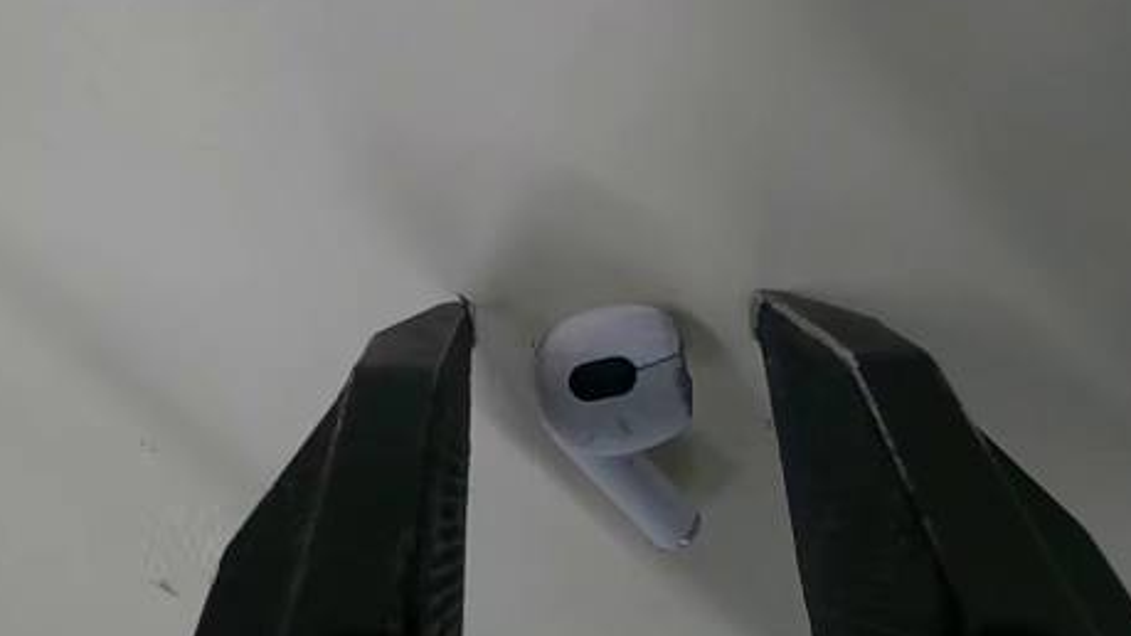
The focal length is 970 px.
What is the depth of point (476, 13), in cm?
9.5
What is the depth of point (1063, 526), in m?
0.065
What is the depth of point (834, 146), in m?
0.095
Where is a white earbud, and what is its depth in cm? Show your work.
Pixel: (609, 390)
Endpoints: (553, 433), (685, 425)
Apparent size = √((685 - 553)² + (433 - 425)²) = 132 px
Physical size ≈ 1.4 cm
Distance from the camera = focal length · physical size / apparent size = 970 · 1.4 / 132 = 10.3 cm
